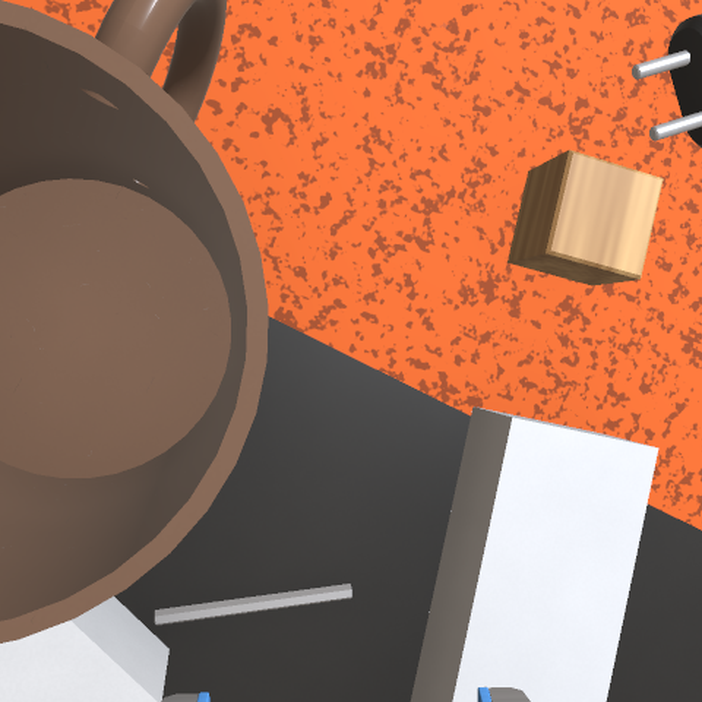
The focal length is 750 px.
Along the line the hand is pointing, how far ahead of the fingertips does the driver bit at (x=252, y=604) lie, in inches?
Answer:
3.3 inches.
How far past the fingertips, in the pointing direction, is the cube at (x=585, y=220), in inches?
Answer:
4.1 inches.
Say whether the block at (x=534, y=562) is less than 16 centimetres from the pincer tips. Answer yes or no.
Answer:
Yes.
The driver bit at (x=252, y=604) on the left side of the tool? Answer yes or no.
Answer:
Yes.
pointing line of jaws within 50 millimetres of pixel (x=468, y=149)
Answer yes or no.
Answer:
No.
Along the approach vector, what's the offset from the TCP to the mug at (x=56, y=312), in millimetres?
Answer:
100 millimetres.
